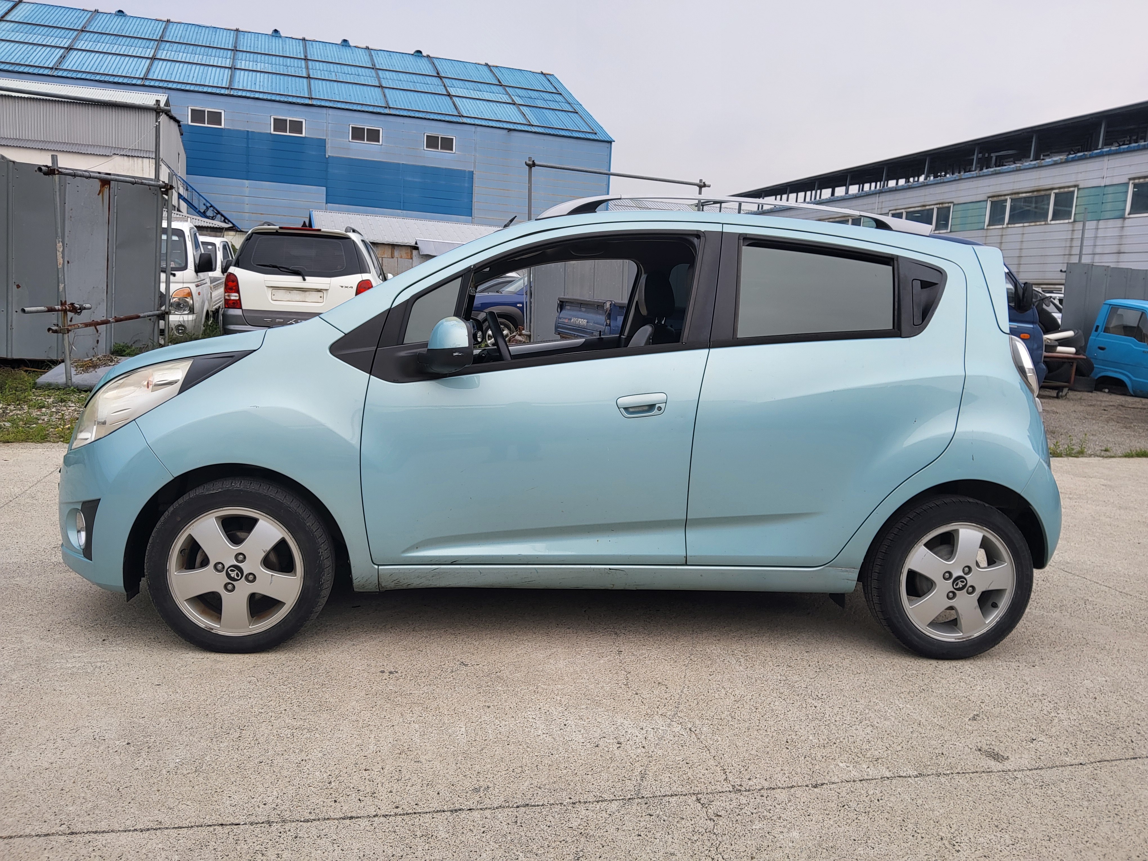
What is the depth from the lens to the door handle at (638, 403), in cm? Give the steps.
Edge pixels: (616, 405), (666, 401)
Actual size across the view ≈ 15.9 cm
Apparent size = √((666 − 616)² + (405 − 401)²) = 50 px
Focal length ≈ 860 px
Distance = focal length × actual size ÷ apparent size = 860 × 15.9 ÷ 50 = 273.5 cm
